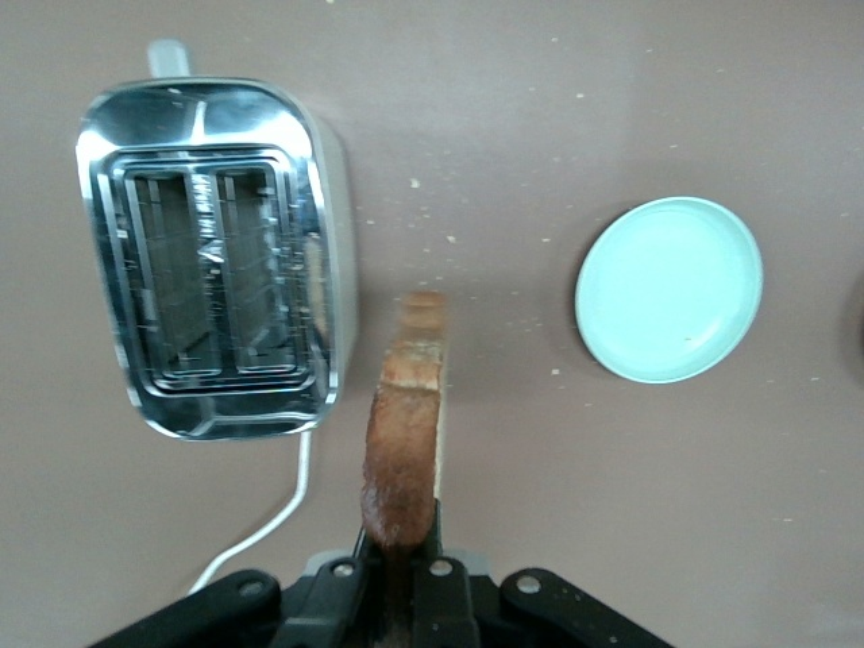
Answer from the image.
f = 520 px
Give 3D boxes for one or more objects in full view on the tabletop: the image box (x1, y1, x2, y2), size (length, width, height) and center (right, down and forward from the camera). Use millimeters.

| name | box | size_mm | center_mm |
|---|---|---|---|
| silver toaster | [77, 76, 358, 440] | [238, 155, 186] | [-146, -58, 438] |
| turquoise plate | [575, 197, 763, 383] | [197, 193, 18] | [252, -33, 556] |

